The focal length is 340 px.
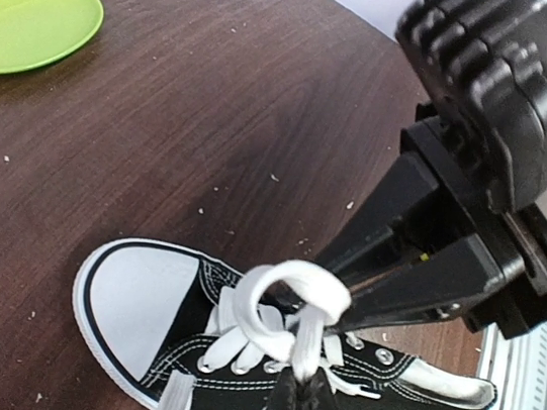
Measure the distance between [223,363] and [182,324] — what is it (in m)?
0.03

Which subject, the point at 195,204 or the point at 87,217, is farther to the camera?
the point at 195,204

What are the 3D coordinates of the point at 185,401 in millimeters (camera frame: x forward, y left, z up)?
(134, 41, -88)

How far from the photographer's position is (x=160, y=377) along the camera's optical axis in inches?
5.57

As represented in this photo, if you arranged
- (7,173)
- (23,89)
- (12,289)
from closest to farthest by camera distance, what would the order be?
(12,289) < (7,173) < (23,89)

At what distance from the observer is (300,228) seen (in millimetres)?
253

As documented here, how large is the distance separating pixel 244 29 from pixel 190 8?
69 millimetres

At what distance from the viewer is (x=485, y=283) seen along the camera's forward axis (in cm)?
9.4

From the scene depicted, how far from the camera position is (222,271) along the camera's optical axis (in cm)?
17.8

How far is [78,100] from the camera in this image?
9.27 inches

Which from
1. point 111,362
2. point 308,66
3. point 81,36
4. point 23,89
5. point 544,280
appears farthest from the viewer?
point 308,66

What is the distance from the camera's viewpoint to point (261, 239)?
0.24 meters

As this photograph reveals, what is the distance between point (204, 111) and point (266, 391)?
0.22m

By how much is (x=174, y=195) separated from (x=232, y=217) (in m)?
0.04

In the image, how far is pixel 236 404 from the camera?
0.15 m

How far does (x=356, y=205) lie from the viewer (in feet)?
0.93

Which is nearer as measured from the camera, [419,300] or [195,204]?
[419,300]

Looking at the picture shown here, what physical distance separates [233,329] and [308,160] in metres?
0.18

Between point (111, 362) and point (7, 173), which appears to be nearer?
point (111, 362)

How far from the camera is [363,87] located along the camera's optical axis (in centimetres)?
38.0

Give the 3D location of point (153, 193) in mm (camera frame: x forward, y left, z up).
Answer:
(224, 83, 8)

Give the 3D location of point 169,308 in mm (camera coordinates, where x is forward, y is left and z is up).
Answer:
(152, 50, -49)
